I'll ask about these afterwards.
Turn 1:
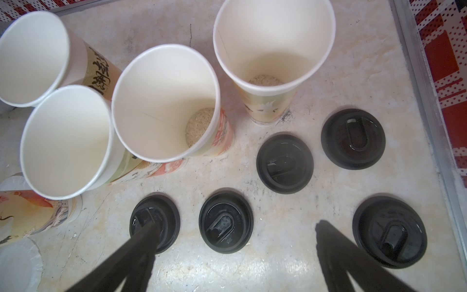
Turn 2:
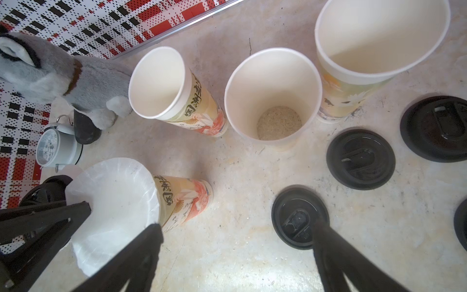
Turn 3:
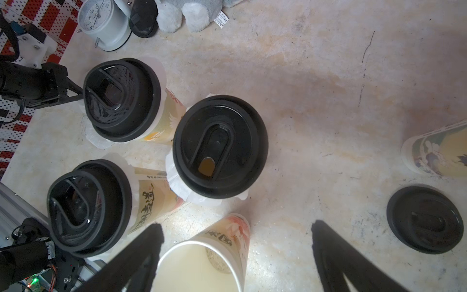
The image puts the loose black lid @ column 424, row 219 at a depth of 24.0 centimetres.
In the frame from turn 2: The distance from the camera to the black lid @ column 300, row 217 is 26.3 centimetres.
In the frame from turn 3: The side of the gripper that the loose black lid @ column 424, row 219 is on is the right.
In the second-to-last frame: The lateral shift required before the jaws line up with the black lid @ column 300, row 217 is 10.4 centimetres right.
